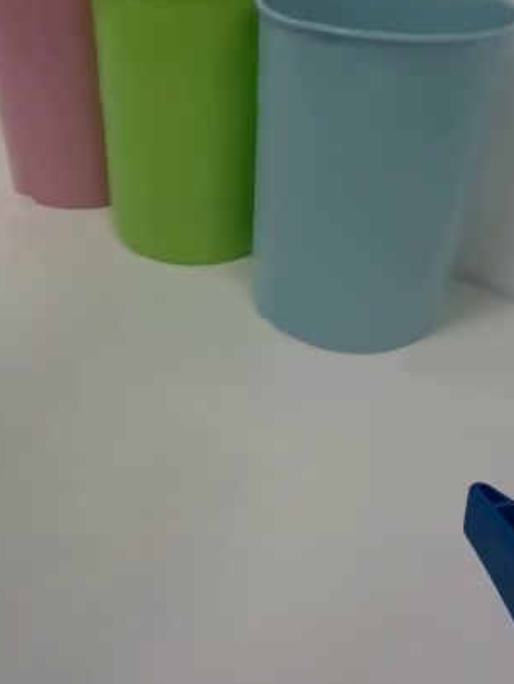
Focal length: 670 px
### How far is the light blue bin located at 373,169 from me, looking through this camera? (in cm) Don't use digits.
Forty centimetres.

